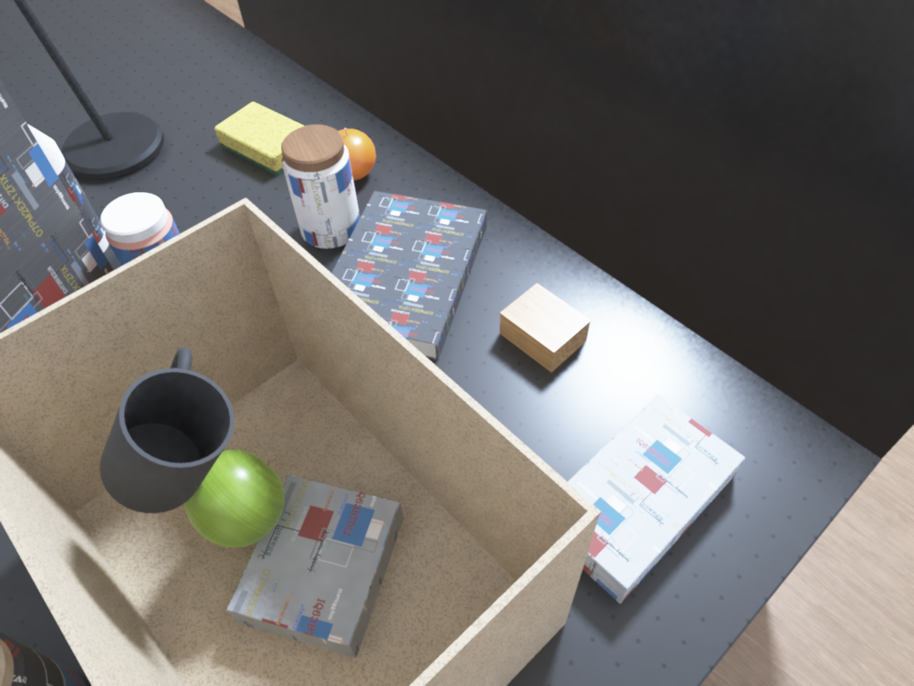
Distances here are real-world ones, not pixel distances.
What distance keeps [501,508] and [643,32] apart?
615 mm

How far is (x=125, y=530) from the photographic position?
645 millimetres

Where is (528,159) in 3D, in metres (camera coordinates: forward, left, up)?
(1.145, -0.116, 0.294)

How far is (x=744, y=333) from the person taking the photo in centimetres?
100.3

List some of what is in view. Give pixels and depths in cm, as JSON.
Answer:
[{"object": "book", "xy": [413, 264], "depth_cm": 80.2}, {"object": "box", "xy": [650, 492], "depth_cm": 61.7}]

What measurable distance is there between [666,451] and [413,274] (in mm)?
330

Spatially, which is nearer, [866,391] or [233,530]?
[233,530]

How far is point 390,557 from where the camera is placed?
0.621 meters

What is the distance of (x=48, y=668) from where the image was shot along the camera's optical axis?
0.512m

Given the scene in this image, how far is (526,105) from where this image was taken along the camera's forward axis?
1.076m

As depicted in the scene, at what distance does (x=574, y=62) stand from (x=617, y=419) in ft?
1.693

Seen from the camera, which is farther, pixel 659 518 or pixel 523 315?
pixel 523 315

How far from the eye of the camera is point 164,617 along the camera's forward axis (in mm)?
597

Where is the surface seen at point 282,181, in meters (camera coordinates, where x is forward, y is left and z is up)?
(0.939, 0.229, 0.213)

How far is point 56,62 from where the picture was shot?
0.892m

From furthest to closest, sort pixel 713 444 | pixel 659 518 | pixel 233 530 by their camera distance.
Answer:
1. pixel 713 444
2. pixel 659 518
3. pixel 233 530

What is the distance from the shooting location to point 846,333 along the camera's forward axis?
0.872 m

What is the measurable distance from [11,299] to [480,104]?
0.755 metres
